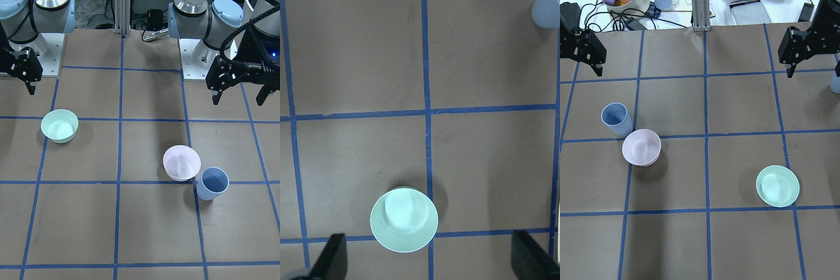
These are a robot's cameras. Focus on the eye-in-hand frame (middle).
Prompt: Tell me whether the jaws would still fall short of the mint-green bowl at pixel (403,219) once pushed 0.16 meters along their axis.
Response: yep

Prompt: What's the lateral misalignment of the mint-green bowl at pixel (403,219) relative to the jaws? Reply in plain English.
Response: About 0.022 meters to the left, I think.

